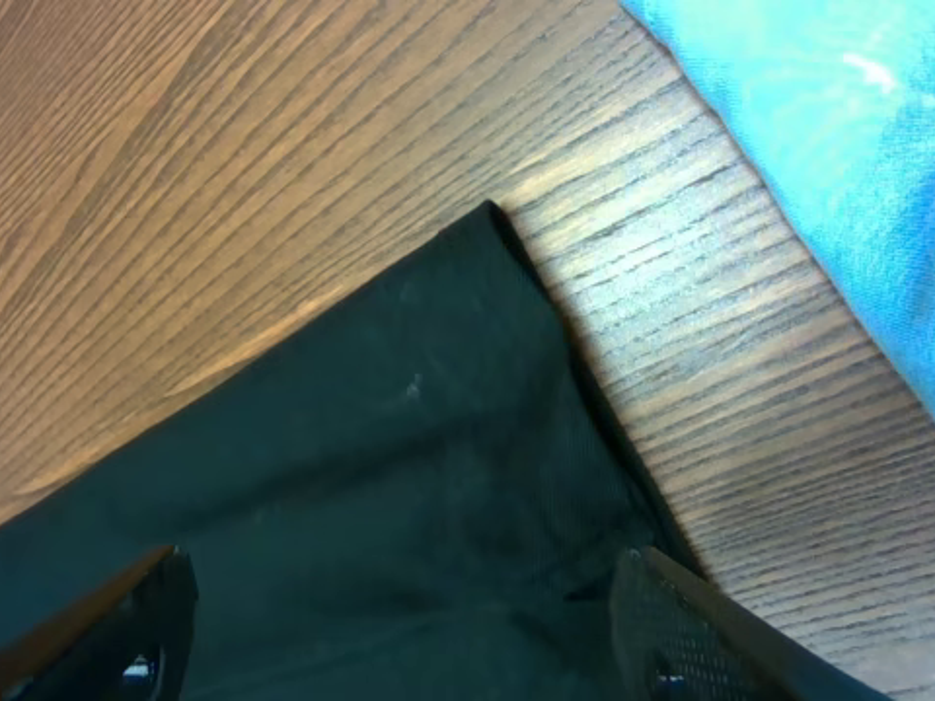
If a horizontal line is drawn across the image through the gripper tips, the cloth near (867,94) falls above it.
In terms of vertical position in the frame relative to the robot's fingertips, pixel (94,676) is further down.
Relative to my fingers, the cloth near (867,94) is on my right.
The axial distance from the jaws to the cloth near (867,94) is 75 mm.
